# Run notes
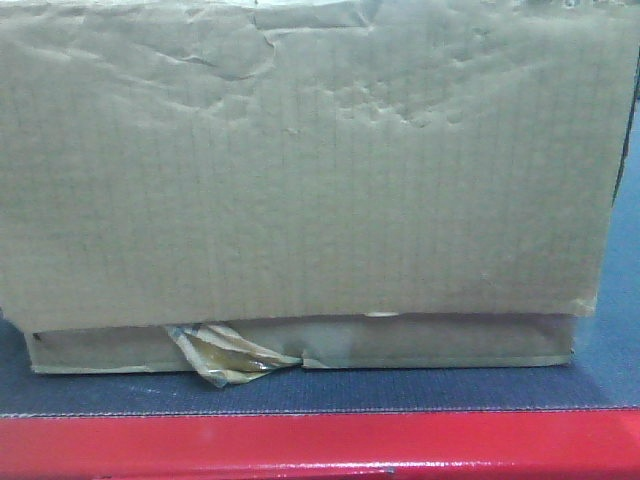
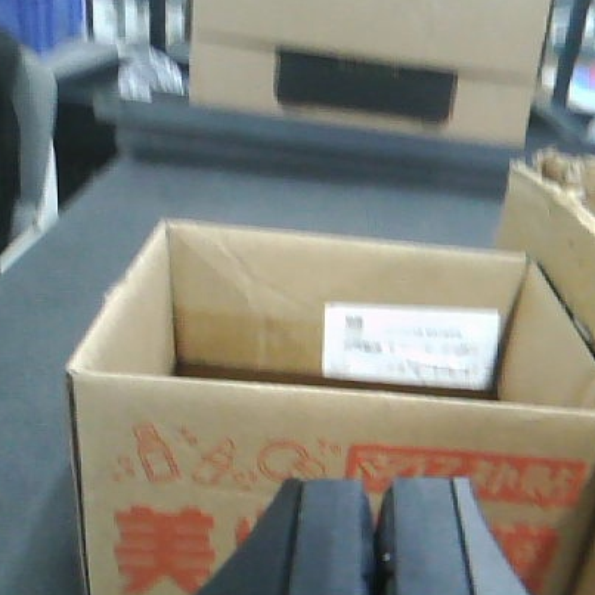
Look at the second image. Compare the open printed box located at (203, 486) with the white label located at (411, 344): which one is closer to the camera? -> open printed box
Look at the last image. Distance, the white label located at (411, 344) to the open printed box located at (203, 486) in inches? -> 6.5
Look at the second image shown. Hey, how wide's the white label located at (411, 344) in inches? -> 1.8
